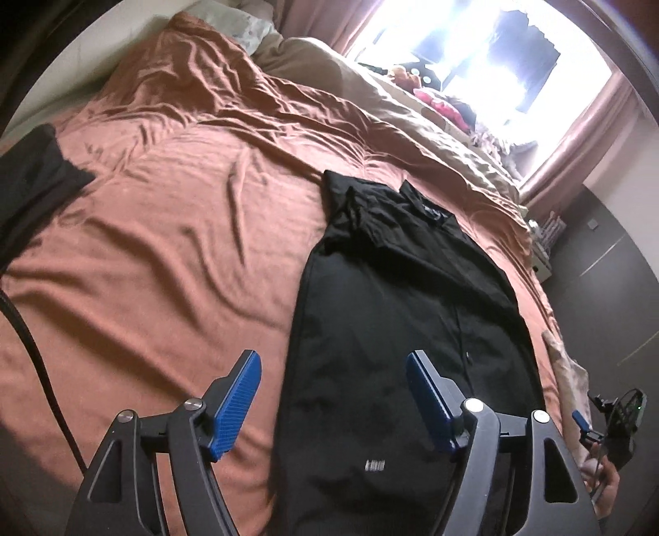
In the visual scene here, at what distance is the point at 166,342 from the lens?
169mm

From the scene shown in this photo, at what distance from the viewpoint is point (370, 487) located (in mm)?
157

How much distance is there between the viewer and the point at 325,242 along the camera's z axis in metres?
0.31

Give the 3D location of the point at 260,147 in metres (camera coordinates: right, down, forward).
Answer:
(-0.135, -0.262, 0.415)

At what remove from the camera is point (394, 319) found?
28.4cm

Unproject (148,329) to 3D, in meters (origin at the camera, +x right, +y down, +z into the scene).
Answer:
(-0.150, 0.036, 0.166)

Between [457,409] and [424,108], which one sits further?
[424,108]

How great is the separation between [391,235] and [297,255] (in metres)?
0.16

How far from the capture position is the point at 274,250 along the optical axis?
11.23 inches

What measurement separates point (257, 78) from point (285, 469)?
2.726 ft

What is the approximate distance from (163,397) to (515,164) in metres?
2.43

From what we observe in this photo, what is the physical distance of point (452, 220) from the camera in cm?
57.6

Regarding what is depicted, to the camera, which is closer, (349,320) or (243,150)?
(349,320)

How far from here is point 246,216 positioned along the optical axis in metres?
0.30

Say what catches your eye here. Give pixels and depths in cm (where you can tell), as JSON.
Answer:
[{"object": "rust-coloured bedsheet", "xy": [164, 230], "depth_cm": 22.3}, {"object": "beige duvet", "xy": [404, 111], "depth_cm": 87.8}, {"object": "black garment", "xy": [395, 305], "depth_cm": 30.1}, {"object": "window", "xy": [486, 49]}]

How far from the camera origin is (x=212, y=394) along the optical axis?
7.6 centimetres

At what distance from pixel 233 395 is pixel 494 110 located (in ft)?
8.22

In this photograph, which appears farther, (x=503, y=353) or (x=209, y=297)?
(x=503, y=353)
